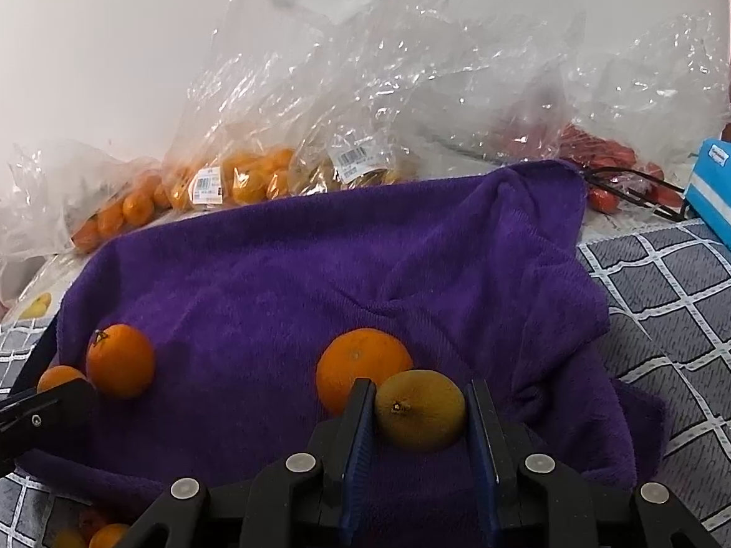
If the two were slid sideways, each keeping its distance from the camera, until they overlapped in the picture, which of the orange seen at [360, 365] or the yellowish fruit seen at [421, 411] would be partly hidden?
the orange
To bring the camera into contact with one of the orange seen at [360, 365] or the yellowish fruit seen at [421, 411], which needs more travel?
the orange
